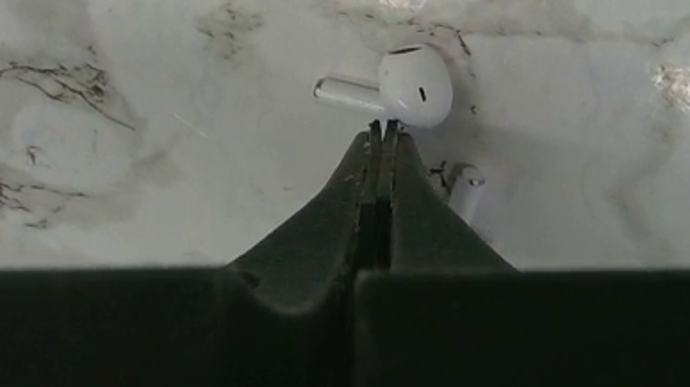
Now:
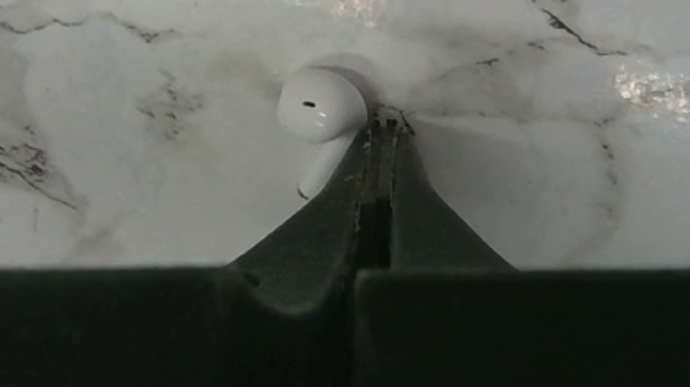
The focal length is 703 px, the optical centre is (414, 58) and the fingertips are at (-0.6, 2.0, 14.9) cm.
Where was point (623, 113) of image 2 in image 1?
[681, 33]
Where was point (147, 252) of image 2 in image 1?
[201, 175]
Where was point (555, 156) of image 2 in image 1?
[611, 77]
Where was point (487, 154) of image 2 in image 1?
[543, 75]
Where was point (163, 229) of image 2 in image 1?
[218, 151]
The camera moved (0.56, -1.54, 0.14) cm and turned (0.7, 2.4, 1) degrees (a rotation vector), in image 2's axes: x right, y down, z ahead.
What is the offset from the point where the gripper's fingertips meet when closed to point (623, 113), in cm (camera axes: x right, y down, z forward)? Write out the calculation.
In image 1: (681, 33)
Lens distortion: small
Without the rotation = (681, 33) rotated by (-0.7, -2.4, -1) degrees = (647, 38)
Disparity in y = 38 - 113 = -75 px
Pixels from centre = 38 - 58 = -20 px
Depth = (focal length * move down - pixels from centre * move ahead) / disparity = (703 * (-1.54) - (-20) * 0.14) / (-75) = (-1082.62 - (-2.8)) / (-75) = -1079.82 / (-75) = 14.4 cm
Right of the camera = (x - centre x) * depth / focal length = (623 - 414) * 14.4 / 703 = 4.3 cm
Down from the camera = (y - centre y) * depth / focal length = (113 - 58) * 14.4 / 703 = 1.1 cm
Offset = (right, down, depth) - fingertips = (4.3, 1.1, 14.4) - (-0.6, 2.0, 14.9) = (4.9, -0.9, -0.5) cm
Between the fingers? maybe
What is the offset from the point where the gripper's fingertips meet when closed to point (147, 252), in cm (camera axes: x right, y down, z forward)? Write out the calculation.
In image 1: (201, 175)
Lens distortion: small
Without the rotation = (201, 175) rotated by (-0.7, -2.4, -1) degrees = (170, 190)
Disparity in y = 190 - 252 = -62 px
Pixels from centre = 190 - 58 = 132 px
Depth = (focal length * move down - pixels from centre * move ahead) / disparity = (703 * (-1.54) - 132 * 0.14) / (-62) = (-1082.62 - 18.48) / (-62) = -1101.1 / (-62) = 17.8 cm
Right of the camera = (x - centre x) * depth / focal length = (147 - 414) * 17.8 / 703 = -6.8 cm
Down from the camera = (y - centre y) * depth / focal length = (252 - 58) * 17.8 / 703 = 4.9 cm
Offset = (right, down, depth) - fingertips = (-6.8, 4.9, 17.8) - (-0.6, 2.0, 14.9) = (-6.2, 2.9, 2.9) cm
Between the fingers? no
